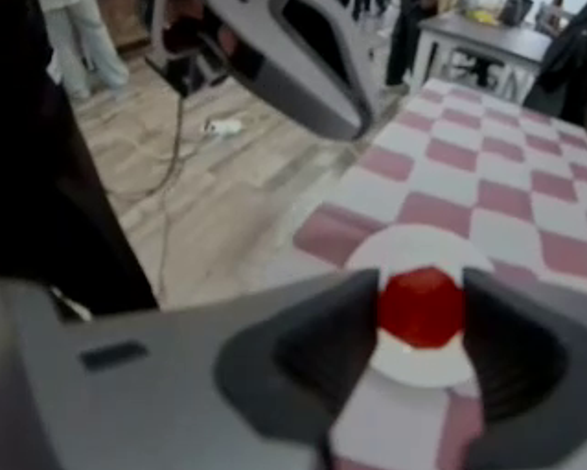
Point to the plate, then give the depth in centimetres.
372,258, 26.7 centimeters
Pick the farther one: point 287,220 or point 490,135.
Point 287,220 is the farther one.
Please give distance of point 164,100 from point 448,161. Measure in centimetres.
Close to 215.5 centimeters.
